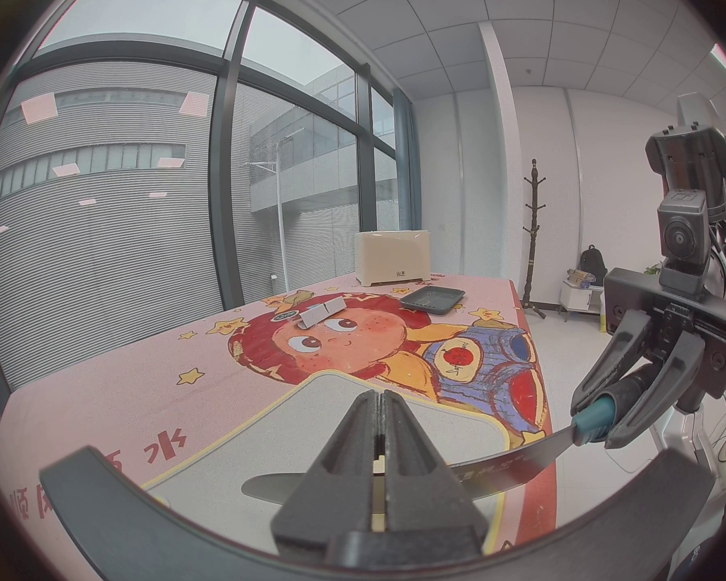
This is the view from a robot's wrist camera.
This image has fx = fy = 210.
**In this picture, how far from the camera is the spot at (321,142)? Roughly is fine.**
5 ft

**From the viewpoint of this shot, is the spot at (460,321) under 2 ft away? Answer yes or no.**
yes

**I need to know: is the spot at (227,375) over 1 ft from the camera? Answer yes or no.**
no

**What's the range from the camera to the spot at (286,148)? Roughly is fine.**
4 ft

